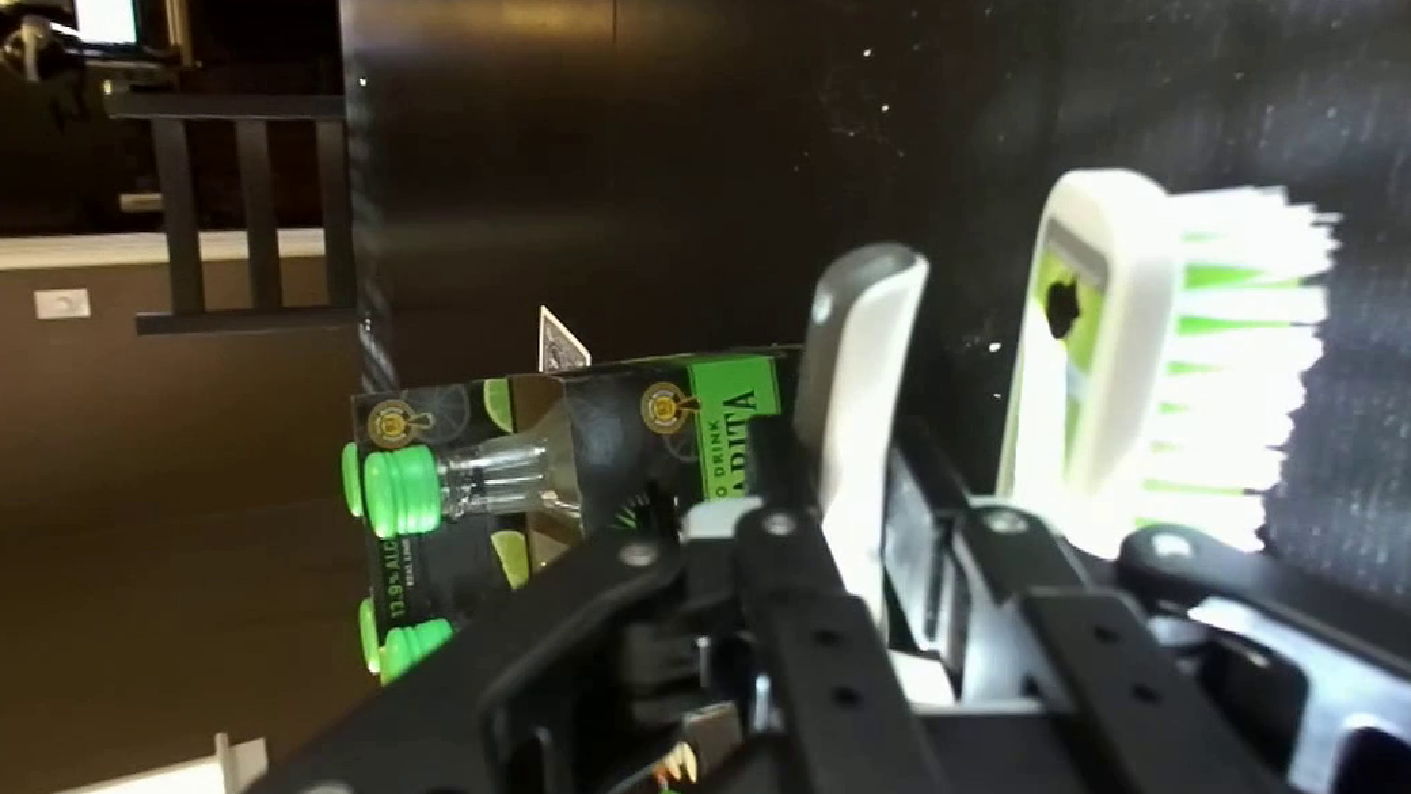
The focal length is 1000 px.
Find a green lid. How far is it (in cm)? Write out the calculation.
Location: (402, 487)
Opposite edges: (394, 450), (409, 533)
Size in the image = √((409 − 394)² + (533 − 450)²) = 84 px
True size ≈ 2.5 cm
Distance = focal length × true size ÷ size in the image = 1000 × 2.5 ÷ 84 = 29.8 cm
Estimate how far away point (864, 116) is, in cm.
33.4
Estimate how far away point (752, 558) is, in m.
0.121
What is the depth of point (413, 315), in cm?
103.6
